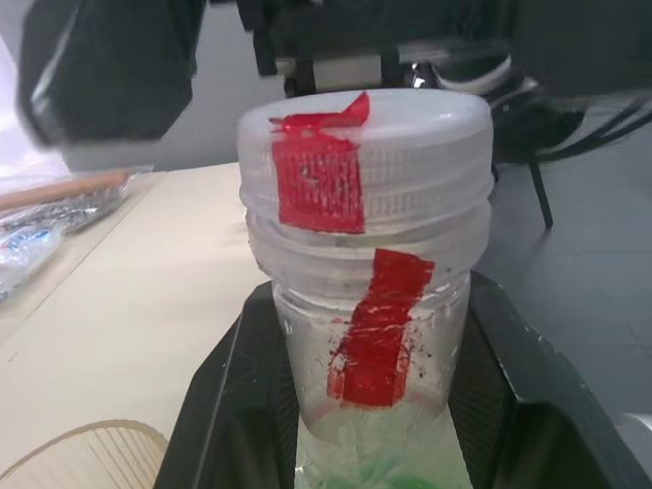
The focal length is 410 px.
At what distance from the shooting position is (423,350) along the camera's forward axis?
0.201 ft

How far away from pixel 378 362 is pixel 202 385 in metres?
0.026

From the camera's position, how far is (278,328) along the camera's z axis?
0.067 metres

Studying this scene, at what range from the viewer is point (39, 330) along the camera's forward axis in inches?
13.19

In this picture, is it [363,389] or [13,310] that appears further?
[13,310]

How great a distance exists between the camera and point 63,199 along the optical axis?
20.49 inches

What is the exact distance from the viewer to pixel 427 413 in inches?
2.68

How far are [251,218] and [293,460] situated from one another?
4.0cm

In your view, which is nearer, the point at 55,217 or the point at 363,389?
the point at 363,389

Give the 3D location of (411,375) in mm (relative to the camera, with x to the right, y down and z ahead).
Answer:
(13, 20, 63)

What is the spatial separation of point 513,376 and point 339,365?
2.4cm

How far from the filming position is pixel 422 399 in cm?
6.6

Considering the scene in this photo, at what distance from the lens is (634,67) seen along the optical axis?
0.088 m

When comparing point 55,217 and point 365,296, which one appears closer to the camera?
point 365,296

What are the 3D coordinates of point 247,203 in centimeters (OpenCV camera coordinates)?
(-1.2, -0.6, 6.2)

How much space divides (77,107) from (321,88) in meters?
0.056

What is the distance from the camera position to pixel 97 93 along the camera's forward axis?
0.081 metres

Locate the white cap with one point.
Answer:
(362, 151)
